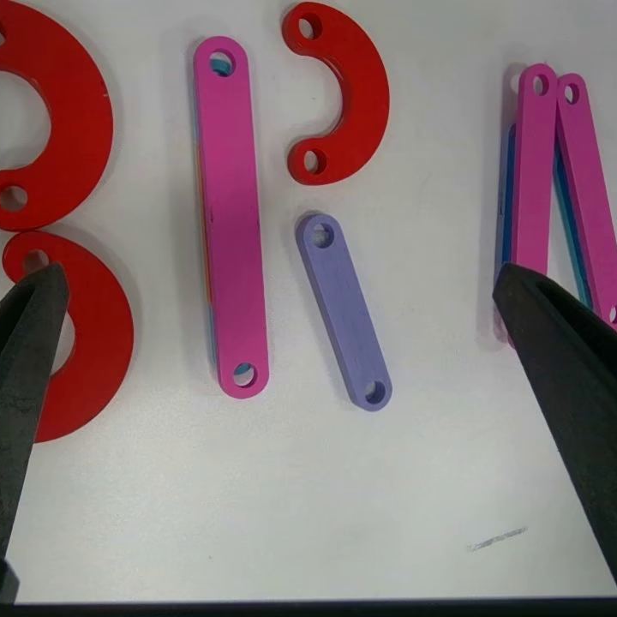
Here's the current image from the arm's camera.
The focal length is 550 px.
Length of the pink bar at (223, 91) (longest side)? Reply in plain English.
Measured along its longest side, the pink bar at (223, 91) is about 13.2 cm.

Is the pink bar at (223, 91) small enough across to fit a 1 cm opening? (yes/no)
No

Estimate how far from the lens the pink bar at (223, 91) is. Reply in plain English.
Relative to the camera, the pink bar at (223, 91) sits at a depth of 19.8 cm.

